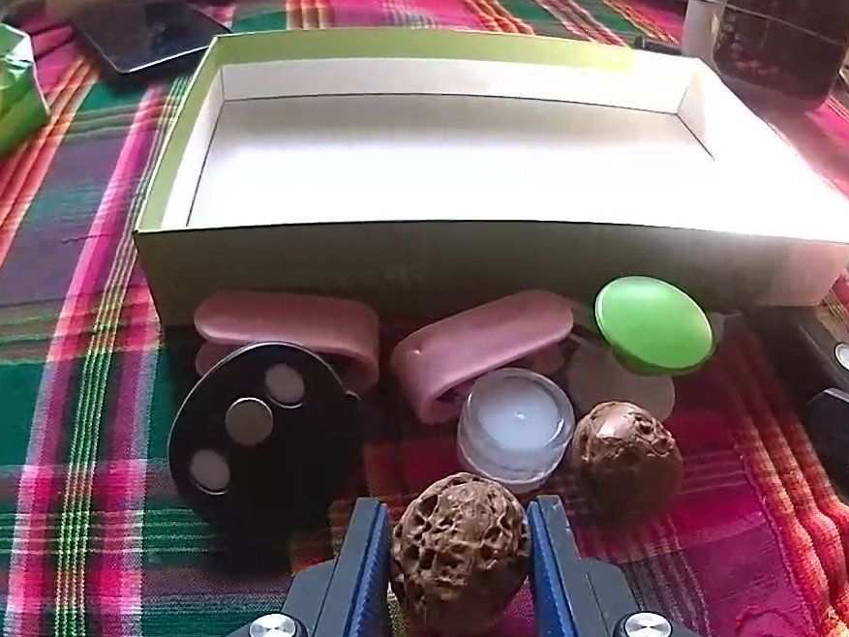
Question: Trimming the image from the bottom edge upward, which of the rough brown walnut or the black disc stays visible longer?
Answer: the black disc

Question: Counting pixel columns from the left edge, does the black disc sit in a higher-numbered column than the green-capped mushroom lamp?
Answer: no

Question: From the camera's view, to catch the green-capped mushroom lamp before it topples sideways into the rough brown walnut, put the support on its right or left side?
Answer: left

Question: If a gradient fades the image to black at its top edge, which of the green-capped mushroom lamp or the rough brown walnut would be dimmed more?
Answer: the green-capped mushroom lamp

